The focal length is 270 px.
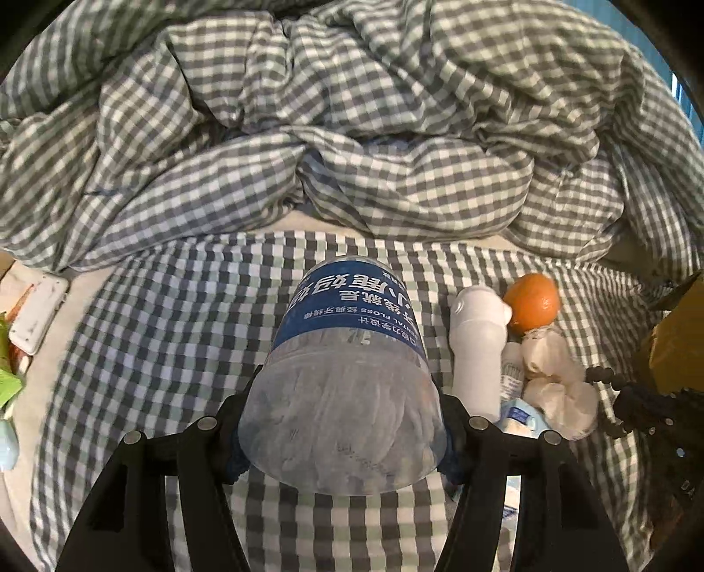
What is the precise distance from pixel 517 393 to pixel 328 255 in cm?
19.0

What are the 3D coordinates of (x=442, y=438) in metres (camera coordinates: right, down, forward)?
(0.030, 0.041, 0.070)

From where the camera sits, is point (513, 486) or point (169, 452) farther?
point (513, 486)

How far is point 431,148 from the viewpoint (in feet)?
0.74

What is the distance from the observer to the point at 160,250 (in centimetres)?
22.0

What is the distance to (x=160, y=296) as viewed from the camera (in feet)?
0.65

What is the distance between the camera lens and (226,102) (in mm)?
196

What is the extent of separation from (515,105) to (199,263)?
1.094ft

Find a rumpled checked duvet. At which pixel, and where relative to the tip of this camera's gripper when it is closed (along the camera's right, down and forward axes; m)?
[352, 132], offset (0.011, -0.196, 0.094)

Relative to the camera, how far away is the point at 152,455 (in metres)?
0.06

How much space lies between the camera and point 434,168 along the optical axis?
0.747 feet

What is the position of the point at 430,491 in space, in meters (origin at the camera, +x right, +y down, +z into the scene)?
(0.051, 0.110, 0.123)

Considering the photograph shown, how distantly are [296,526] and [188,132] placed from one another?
339 mm

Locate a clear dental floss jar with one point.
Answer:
[348,365]

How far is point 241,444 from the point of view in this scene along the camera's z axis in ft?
0.23

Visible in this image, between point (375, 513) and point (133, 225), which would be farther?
point (133, 225)

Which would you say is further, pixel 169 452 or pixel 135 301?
pixel 135 301

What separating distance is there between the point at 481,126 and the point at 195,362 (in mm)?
320

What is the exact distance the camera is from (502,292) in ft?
0.75
